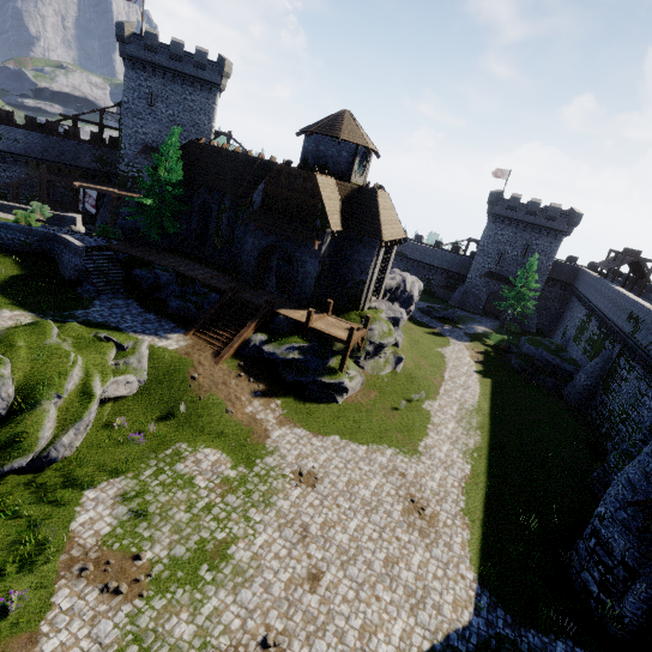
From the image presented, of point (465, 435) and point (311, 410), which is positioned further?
point (465, 435)

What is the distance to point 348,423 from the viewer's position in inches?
903

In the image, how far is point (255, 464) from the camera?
18409 mm

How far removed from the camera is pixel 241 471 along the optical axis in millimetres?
17814

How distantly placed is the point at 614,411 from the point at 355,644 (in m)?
26.0

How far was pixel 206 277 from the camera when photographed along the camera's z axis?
2843 cm

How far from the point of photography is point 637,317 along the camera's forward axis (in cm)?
2835

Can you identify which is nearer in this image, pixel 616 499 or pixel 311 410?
pixel 616 499

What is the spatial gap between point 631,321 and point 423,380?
1696cm

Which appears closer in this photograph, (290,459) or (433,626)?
(433,626)

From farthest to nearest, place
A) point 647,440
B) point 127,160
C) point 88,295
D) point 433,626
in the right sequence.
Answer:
1. point 127,160
2. point 88,295
3. point 647,440
4. point 433,626

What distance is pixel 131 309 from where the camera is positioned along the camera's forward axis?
25509mm

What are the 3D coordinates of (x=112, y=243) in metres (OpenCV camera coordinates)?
(-16.65, -6.49, 30.49)

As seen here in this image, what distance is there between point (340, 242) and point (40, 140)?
38.8 m

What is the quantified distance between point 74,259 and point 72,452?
15619 mm

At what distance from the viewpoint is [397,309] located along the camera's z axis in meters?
32.4

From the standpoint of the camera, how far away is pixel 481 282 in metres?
55.0

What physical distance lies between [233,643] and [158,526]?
15.6ft

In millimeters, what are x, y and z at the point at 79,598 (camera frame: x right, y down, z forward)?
(-7180, 7944, 12088)

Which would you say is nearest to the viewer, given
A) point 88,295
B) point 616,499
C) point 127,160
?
point 616,499

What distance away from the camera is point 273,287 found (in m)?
32.5

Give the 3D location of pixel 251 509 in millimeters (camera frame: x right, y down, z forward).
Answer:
(-2985, 7385, 16121)

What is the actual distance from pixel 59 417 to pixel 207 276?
47.8ft
